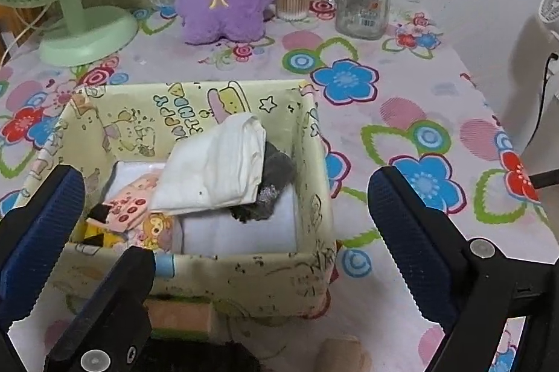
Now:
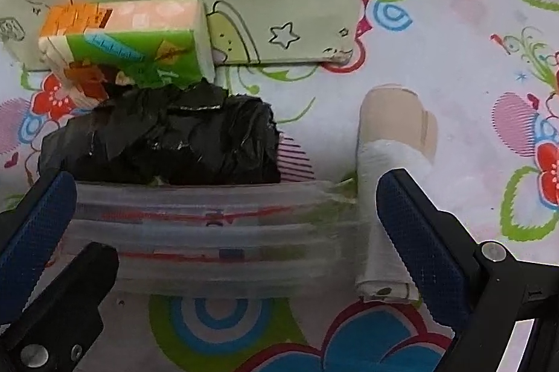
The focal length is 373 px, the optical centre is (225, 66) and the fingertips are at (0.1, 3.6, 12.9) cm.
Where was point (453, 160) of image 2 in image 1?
out of view
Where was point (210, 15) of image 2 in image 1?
[217, 303]
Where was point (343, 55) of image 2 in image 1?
[310, 311]
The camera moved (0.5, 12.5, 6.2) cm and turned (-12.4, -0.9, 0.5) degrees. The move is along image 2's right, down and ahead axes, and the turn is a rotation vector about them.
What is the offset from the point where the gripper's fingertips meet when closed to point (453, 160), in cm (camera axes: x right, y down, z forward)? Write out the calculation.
Match in image 1: out of view, so can't triangulate
Depth ≈ 13.9 cm
Right of the camera ≈ 10.1 cm
Down from the camera ≈ 4.2 cm
From the fingertips = (right, down, depth) − fingertips = (10.1, 4.2, 13.9) − (0.1, 3.6, 12.9) = (10.0, 0.6, 1.0) cm
Between the fingers? no
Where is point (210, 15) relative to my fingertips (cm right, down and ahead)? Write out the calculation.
Match in image 1: (217, 303)
Lens distortion: too large to triangulate
Depth ≈ 16.4 cm
Right of the camera = (x − centre x) × depth / focal length = (210 − 225) × 16.4 / 373 = -0.7 cm
Down from the camera = (y − centre y) × depth / focal length = (15 − 66) × 16.4 / 373 = -2.2 cm
From the fingertips = (right, down, depth) − fingertips = (-0.7, -2.2, 16.4) − (0.1, 3.6, 12.9) = (-0.8, -5.8, 3.5) cm
Between the fingers? no
